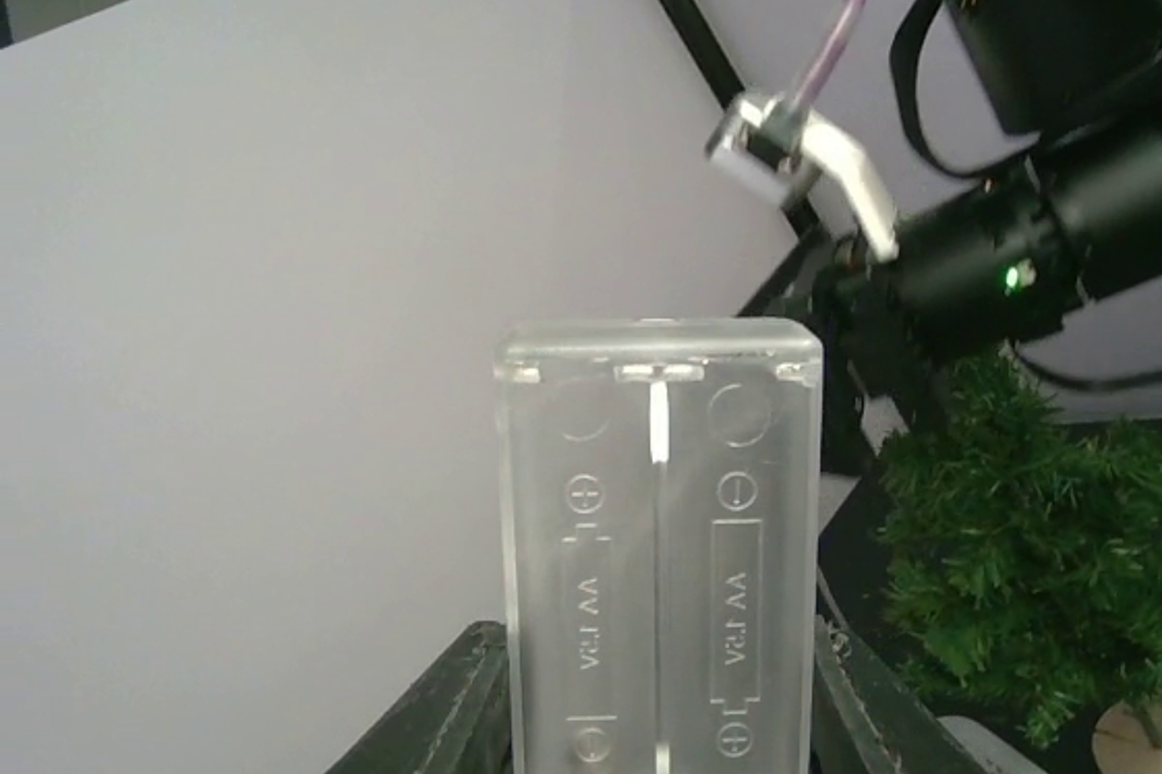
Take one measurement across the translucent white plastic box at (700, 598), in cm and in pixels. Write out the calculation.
Real size ≈ 3.2 cm
Edge pixels: (508, 598), (812, 598)
Apparent size = 812 - 508 = 304 px
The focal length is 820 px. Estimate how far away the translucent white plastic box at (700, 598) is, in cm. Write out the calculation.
Distance = focal length · real size / apparent size = 820 · 3.2 / 304 = 8.6 cm
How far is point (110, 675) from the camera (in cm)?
65.4
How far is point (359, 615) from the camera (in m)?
0.77
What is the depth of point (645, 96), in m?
1.02
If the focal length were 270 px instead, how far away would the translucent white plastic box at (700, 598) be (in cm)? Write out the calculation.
Distance = focal length · real size / apparent size = 270 · 3.2 / 304 = 2.8 cm
